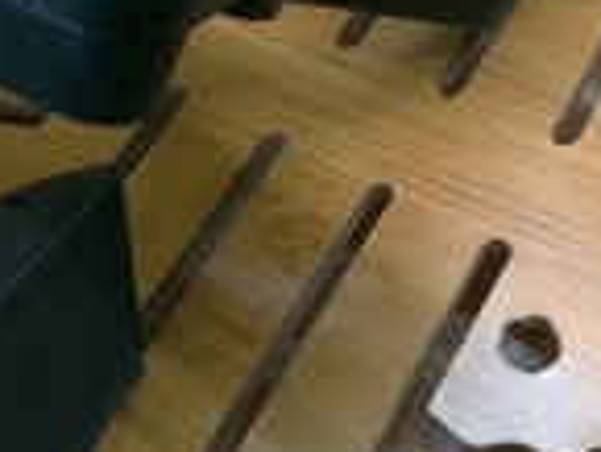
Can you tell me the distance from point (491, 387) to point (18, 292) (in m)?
0.043

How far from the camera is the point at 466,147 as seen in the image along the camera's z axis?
3.74 inches

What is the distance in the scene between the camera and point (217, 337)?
0.096 m

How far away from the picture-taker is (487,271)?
0.091 meters

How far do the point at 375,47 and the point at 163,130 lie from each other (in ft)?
0.086

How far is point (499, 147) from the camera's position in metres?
0.094

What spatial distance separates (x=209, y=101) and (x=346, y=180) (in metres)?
0.020

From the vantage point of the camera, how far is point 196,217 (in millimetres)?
102

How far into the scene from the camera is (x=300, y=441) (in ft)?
0.295

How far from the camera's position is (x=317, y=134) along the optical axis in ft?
0.331

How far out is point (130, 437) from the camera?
0.095m

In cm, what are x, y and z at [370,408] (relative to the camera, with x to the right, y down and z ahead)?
(0.7, 1.7, 8.9)

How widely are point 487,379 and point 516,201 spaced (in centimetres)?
1.8

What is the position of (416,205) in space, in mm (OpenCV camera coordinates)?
(12, -2, 95)

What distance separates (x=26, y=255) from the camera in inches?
2.91

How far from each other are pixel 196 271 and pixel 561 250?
38mm

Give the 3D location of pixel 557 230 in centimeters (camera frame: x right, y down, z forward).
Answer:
(2.6, 0.1, 8.9)
